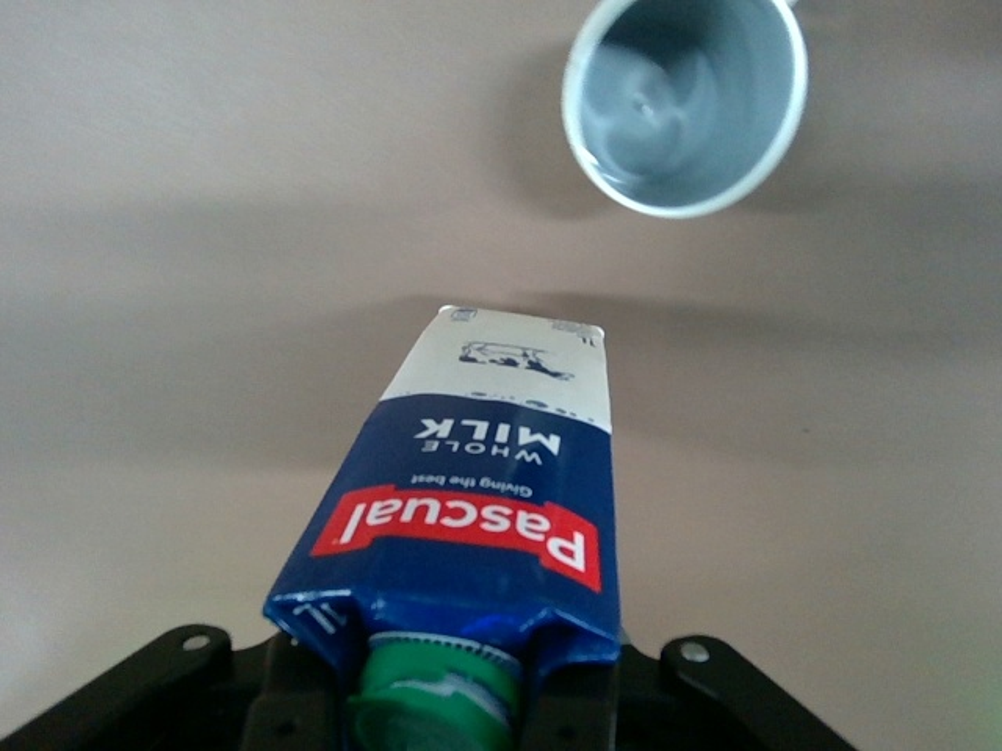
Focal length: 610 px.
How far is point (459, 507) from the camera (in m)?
0.12
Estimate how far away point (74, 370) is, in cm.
36.9
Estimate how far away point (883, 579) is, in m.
0.40
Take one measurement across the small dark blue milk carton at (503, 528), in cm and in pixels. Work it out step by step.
Physical size: about 6.2 cm
Endpoints: (307, 528), (614, 528)
Apparent size = 614 - 307 = 307 px
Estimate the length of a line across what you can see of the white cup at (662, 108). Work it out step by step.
Physical size: about 8.2 cm
Endpoints: (562, 108), (802, 108)
Apparent size = 802 - 562 = 240 px
